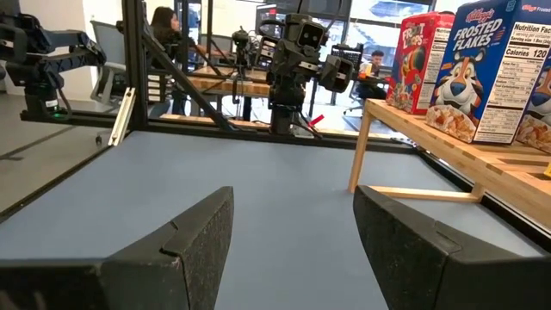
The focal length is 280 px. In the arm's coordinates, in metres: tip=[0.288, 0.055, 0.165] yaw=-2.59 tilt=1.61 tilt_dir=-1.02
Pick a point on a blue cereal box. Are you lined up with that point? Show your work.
Blue cereal box: at (535, 130)
Going straight down, the gripper lands: below the picture
Gap right in the picture ~ 0.251 m
Gap up in the picture ~ 0.171 m
Picture right, in the arm's axes = (cos(yaw), sin(yaw)) = (cos(-2.59), sin(-2.59)) = (-0.852, -0.524)
Picture up, in the arm's axes = (-sin(yaw), cos(yaw)) = (0.524, -0.852)
Move = gap right * picture right + gap up * picture up = 0.251 * (-0.852, -0.524) + 0.171 * (0.524, -0.852) = (-0.124, -0.277) m
New position = tip + move = (0.288, 0.055) + (-0.124, -0.277) = (0.164, -0.222) m
Length of the move = sqrt((-0.124)**2 + (-0.277)**2) = 0.303 m
Lined up (within 0.02 m)? 0.303 >= 0.02, so no
